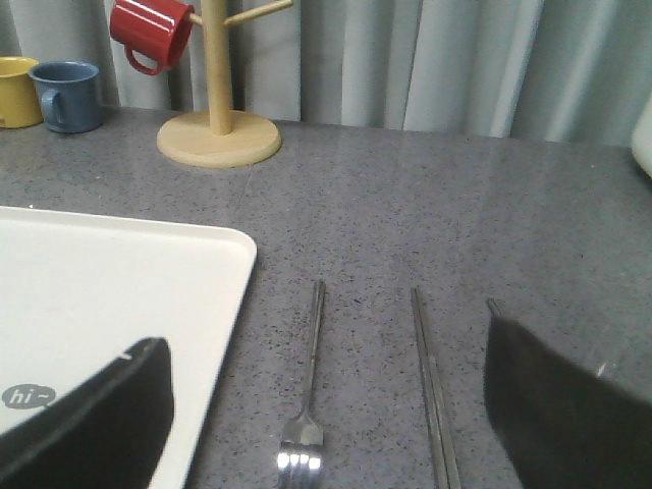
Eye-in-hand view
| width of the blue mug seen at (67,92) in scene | 6.6 centimetres |
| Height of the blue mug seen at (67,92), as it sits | 6.7 centimetres |
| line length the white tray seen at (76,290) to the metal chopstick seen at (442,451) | 28.8 centimetres |
